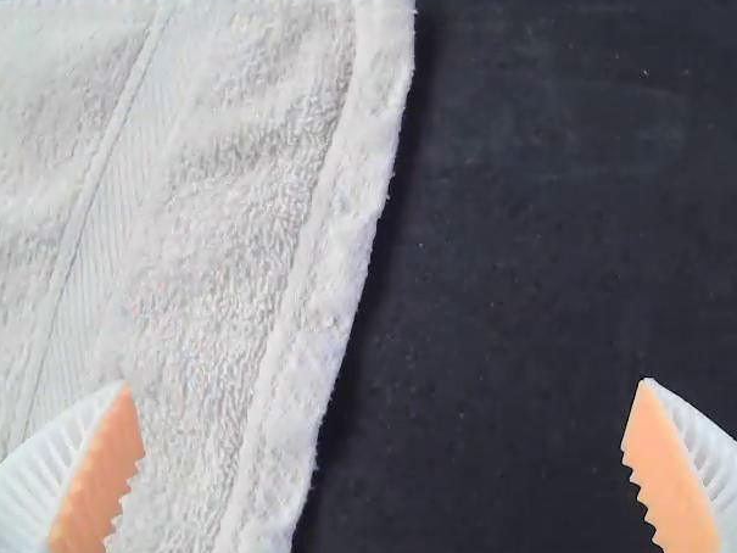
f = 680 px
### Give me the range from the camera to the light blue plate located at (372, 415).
This photo doesn't show any light blue plate.

### Depth to pixel (473, 398), please.
Around 16.5 cm.

### Point to the towel, then give the depth in centimeters.
(210, 234), 18.2 cm

### Next, the distance between pixel (392, 517) and pixel (655, 369).
About 7.8 cm, straight-line.

